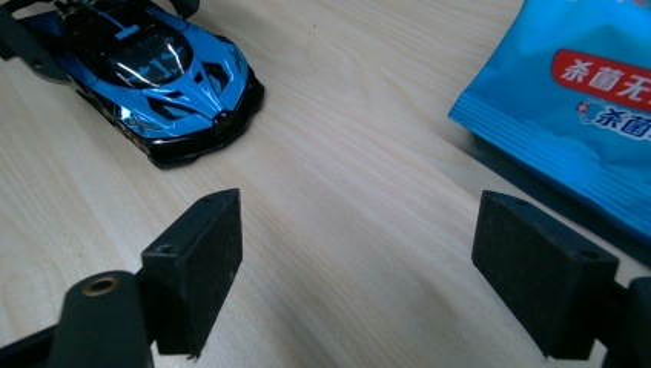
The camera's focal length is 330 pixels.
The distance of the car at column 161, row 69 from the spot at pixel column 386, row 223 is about 4.8 inches.
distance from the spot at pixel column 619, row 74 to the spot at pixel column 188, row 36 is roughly 6.8 inches
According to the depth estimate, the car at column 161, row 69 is 6.0 inches from the camera.
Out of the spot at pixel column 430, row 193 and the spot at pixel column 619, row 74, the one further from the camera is the spot at pixel column 430, row 193.
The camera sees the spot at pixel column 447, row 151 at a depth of 5.9 inches.
